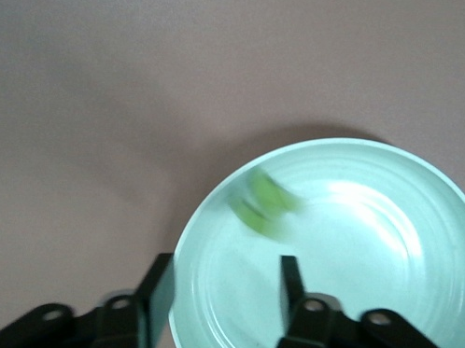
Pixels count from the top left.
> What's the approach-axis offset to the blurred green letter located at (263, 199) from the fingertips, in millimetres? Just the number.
63
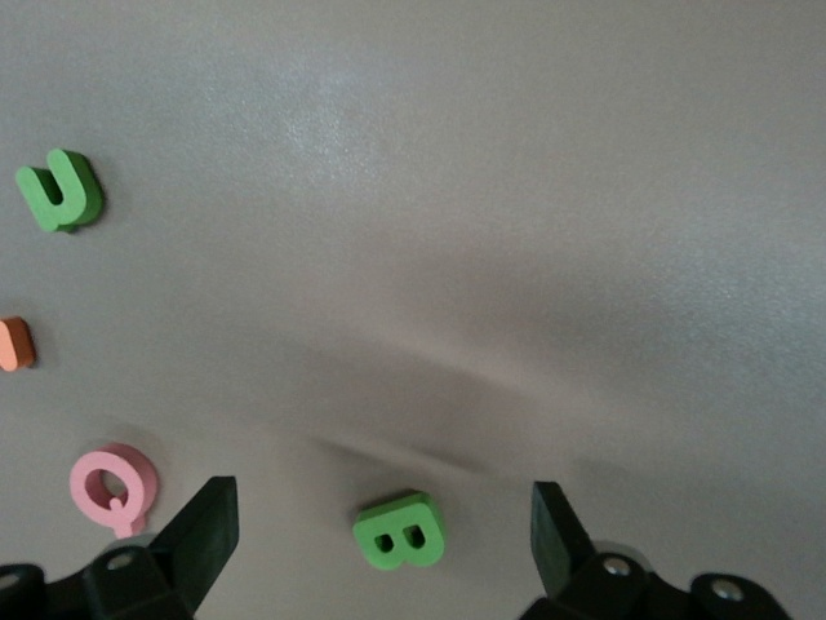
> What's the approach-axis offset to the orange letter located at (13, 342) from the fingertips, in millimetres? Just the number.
29
